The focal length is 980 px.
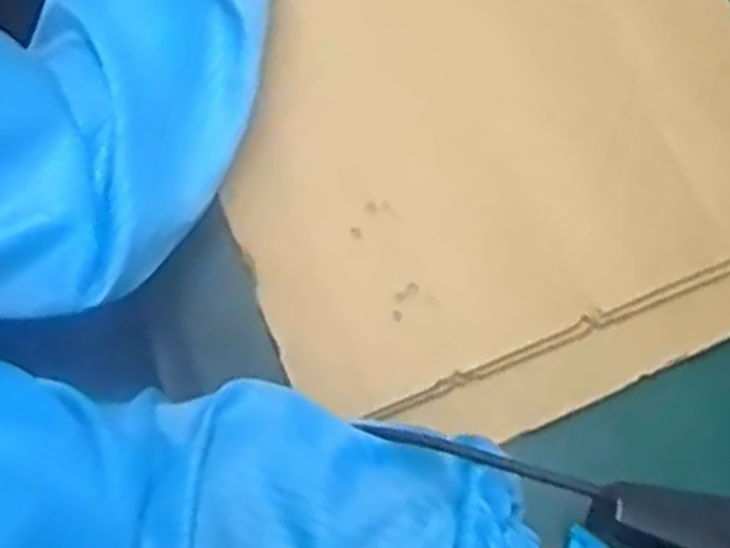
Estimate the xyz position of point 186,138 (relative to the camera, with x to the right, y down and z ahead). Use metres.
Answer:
(-0.084, -0.064, 0.459)

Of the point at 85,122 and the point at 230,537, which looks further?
the point at 85,122

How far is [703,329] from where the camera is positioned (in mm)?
466

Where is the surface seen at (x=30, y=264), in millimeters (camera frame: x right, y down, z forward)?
(-139, -5, 416)

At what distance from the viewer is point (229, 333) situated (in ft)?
1.547

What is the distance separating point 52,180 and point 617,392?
10.72 inches

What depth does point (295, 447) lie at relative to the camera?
38.9cm

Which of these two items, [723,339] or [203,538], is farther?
[723,339]

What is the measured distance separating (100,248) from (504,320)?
190mm

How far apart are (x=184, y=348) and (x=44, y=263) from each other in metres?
0.081

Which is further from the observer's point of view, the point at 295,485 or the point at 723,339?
the point at 723,339

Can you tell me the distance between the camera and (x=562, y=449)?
451 mm

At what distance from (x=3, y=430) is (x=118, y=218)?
4.62 inches

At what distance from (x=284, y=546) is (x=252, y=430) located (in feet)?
0.150

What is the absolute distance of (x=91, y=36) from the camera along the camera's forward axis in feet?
1.494

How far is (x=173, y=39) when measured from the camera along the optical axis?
47.6 cm

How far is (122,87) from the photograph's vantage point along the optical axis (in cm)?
45.0

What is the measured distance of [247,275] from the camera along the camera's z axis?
482mm

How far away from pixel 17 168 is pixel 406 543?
21.7 cm

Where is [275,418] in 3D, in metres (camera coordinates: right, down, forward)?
(-0.035, 0.057, 0.397)

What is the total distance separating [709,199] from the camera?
481mm
